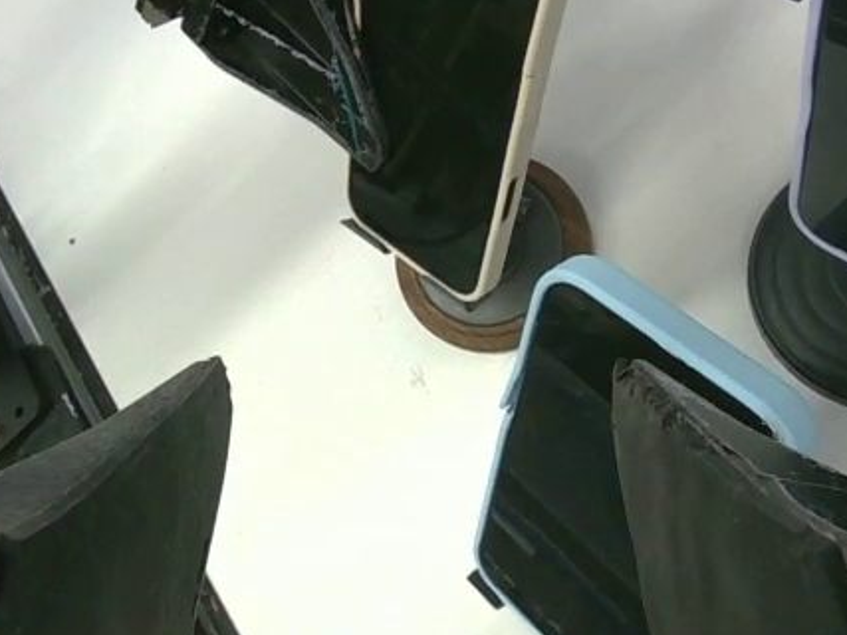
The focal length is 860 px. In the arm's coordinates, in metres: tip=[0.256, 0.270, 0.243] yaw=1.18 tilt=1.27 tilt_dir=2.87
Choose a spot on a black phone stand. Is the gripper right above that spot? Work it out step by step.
Black phone stand: at (483, 326)
Going straight down, the gripper lands at: (554, 461)
Offset right in the picture ~ -0.058 m
Offset up in the picture ~ 0.081 m
Picture right, in the arm's axes = (cos(yaw), sin(yaw)) = (cos(1.18), sin(1.18)) = (0.381, 0.925)
Picture up, in the arm's axes = (-sin(yaw), cos(yaw)) = (-0.925, 0.381)
Move = offset right * picture right + offset up * picture up = -0.058 * (0.381, 0.925) + 0.081 * (-0.925, 0.381) = (-0.097, -0.023) m
Goal = tip + move = (0.256, 0.270) + (-0.097, -0.023) = (0.159, 0.247) m
Length of the move = sqrt((-0.097)**2 + (-0.023)**2) = 0.100 m
Lined up (within 0.02 m)? 0.100 >= 0.02, so no
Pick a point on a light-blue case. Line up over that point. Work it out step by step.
Light-blue case: at (582, 272)
Going straight down, the gripper lands at: (554, 461)
Offset right in the picture ~ 0.019 m
Offset up in the picture ~ 0.037 m
Picture right, in the arm's axes = (cos(yaw), sin(yaw)) = (cos(1.18), sin(1.18)) = (0.381, 0.925)
Picture up, in the arm's axes = (-sin(yaw), cos(yaw)) = (-0.925, 0.381)
Move = offset right * picture right + offset up * picture up = 0.019 * (0.381, 0.925) + 0.037 * (-0.925, 0.381) = (-0.027, 0.032) m
Goal = tip + move = (0.256, 0.270) + (-0.027, 0.032) = (0.229, 0.302) m
Length of the move = sqrt((-0.027)**2 + 0.032**2) = 0.042 m
Lined up already (within 0.02 m)? 0.042 >= 0.02, so no
